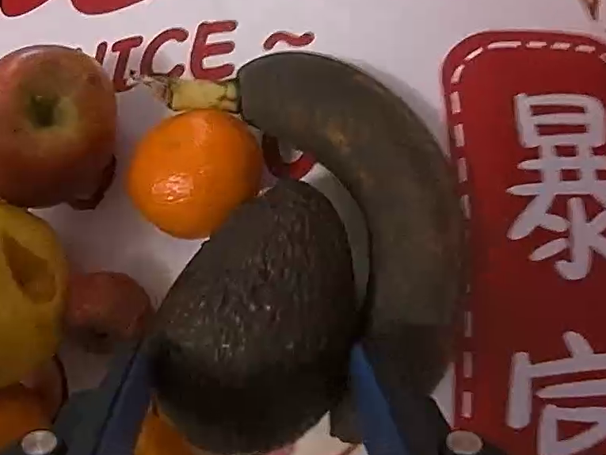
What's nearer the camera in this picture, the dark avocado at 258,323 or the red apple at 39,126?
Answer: dark avocado
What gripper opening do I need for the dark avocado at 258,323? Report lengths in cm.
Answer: 6.7
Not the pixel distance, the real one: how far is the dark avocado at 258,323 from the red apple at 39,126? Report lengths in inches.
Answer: 4.2
